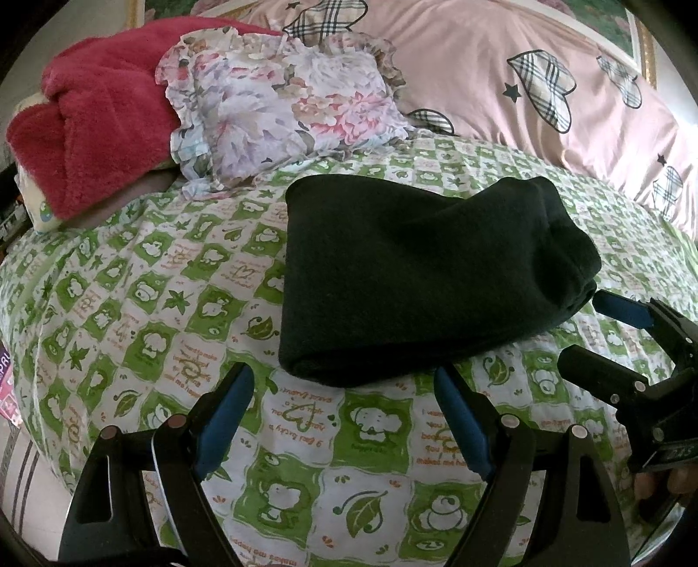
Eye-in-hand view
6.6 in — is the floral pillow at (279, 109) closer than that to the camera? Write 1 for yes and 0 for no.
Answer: 0
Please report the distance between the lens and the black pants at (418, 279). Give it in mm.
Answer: 146 mm
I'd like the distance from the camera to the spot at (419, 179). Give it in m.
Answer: 0.358 m
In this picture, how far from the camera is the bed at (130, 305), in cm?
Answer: 18.1 cm
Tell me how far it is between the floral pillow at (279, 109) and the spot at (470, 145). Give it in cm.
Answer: 37.4 cm
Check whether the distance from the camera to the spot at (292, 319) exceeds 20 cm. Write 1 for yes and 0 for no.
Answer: 0
